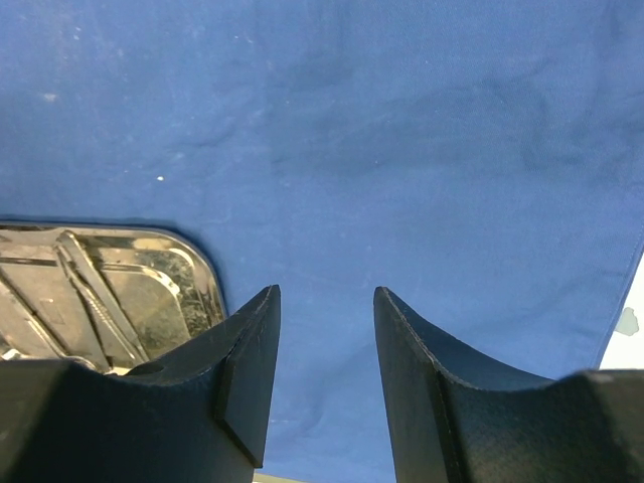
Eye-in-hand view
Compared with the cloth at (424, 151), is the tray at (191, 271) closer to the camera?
No
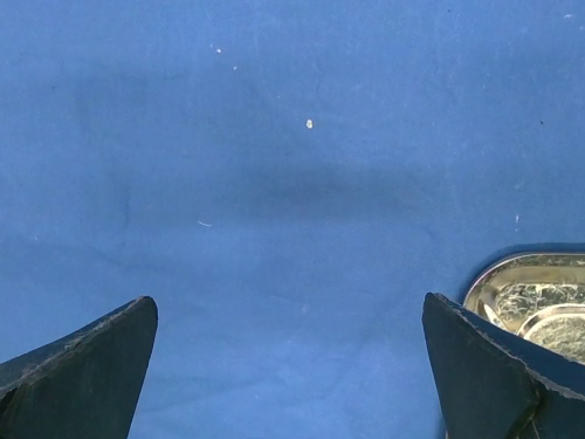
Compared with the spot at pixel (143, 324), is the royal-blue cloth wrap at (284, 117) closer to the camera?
No
